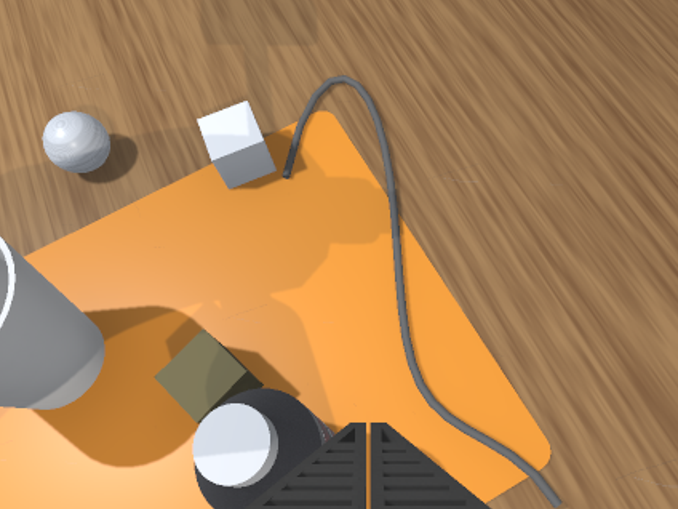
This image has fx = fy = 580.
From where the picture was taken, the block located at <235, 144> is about 38.9cm away.
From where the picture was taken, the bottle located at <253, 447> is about 22.0cm away.
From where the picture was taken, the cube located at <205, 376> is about 32.5cm away.
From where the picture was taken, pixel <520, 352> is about 34.4cm away.
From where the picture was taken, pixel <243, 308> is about 38.0cm away.
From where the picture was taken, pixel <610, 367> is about 33.3cm away.
